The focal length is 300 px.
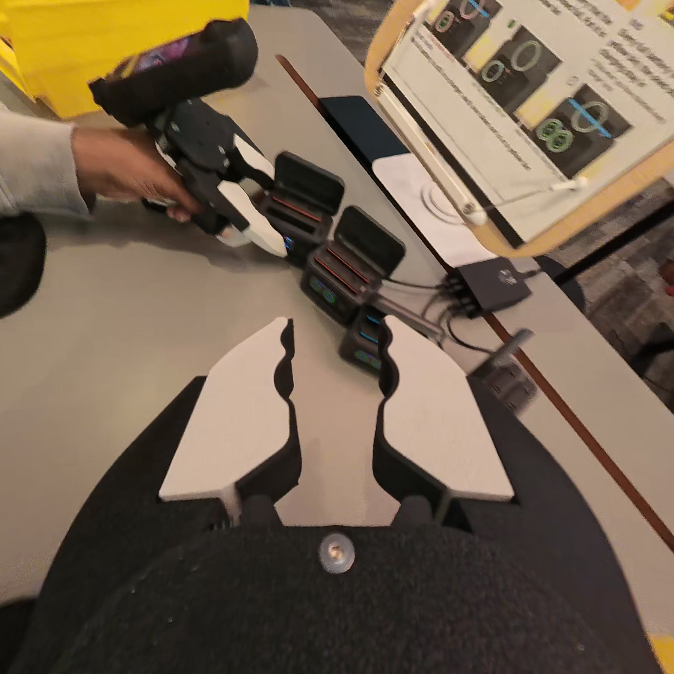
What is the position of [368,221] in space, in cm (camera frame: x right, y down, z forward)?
(3.1, -11.1, 29.4)

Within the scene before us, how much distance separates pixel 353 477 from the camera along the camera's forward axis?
273 mm

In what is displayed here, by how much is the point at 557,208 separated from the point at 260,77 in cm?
49.0

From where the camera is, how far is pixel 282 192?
327 mm

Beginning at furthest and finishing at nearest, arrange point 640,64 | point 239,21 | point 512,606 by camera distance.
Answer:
point 640,64, point 239,21, point 512,606

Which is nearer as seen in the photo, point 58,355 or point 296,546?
point 296,546

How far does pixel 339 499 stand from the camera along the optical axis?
26.2 cm

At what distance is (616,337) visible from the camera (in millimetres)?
1548

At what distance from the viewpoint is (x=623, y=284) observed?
70.03 inches

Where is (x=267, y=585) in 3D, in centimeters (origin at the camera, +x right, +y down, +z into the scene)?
(-1.0, 3.8, 4.5)

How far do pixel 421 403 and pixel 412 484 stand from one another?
0.022 m

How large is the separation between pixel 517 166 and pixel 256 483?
360 mm

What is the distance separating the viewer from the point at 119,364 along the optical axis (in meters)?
0.260

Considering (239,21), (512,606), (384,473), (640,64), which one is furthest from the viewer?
(640,64)

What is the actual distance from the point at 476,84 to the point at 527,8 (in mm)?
62

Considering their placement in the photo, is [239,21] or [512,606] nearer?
[512,606]

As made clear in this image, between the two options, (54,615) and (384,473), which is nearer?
(54,615)

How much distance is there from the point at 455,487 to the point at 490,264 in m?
0.420

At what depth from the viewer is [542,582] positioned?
4.6 cm

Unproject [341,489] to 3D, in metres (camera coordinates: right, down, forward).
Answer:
(0.004, 0.135, 0.266)

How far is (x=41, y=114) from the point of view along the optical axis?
345 millimetres

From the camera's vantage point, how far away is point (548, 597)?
1.74 inches

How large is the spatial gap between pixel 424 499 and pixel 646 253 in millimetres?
2887
